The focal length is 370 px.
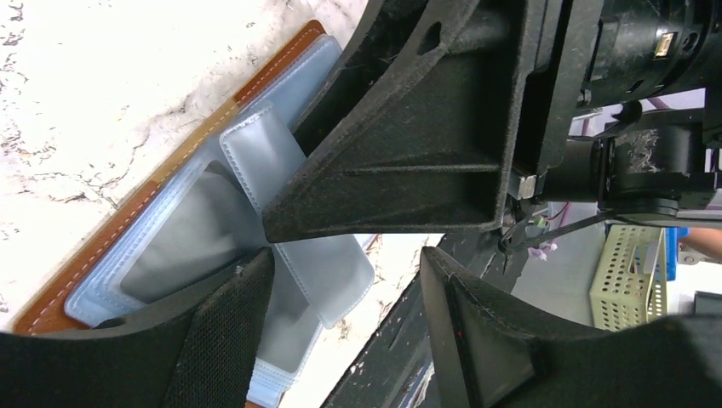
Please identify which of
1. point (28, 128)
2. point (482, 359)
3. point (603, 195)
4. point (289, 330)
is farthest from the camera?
point (603, 195)

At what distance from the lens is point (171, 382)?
0.07 meters

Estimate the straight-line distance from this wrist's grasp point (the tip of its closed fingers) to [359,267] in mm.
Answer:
16

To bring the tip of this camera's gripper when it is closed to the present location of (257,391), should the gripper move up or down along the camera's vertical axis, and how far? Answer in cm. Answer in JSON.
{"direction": "down", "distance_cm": 6.1}

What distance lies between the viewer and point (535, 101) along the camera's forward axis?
0.12 meters

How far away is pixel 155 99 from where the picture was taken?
12.8 centimetres

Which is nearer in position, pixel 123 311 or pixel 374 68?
pixel 123 311

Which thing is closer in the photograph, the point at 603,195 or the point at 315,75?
the point at 315,75

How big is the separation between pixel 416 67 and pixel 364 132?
0.02 m

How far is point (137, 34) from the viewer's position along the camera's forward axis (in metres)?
0.12

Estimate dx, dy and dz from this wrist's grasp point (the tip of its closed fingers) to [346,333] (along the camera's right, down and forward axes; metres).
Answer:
(-0.003, 0.051, 0.055)

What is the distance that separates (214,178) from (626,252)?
75.0 centimetres

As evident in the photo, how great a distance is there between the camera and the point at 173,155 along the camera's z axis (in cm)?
13.4

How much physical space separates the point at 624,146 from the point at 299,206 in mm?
305

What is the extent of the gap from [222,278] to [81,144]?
0.06 meters

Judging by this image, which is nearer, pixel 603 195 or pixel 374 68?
pixel 374 68

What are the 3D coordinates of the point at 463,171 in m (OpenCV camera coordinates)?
(0.031, -0.012, 0.117)

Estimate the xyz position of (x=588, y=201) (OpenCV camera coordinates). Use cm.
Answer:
(21.3, -0.7, 34.8)

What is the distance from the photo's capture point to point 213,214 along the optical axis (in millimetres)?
140

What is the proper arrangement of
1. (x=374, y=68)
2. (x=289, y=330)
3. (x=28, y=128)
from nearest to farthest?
1. (x=28, y=128)
2. (x=374, y=68)
3. (x=289, y=330)

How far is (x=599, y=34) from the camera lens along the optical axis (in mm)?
115

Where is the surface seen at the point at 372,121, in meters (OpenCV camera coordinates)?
(0.002, -0.026, 0.109)

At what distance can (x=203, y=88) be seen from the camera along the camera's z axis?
0.14 meters

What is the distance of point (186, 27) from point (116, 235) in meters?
0.08

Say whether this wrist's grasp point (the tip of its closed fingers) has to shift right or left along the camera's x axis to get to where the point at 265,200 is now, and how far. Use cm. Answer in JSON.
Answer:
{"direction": "left", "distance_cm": 2.7}

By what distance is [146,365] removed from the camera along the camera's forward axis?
2.38 inches

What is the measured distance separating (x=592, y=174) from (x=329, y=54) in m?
0.28
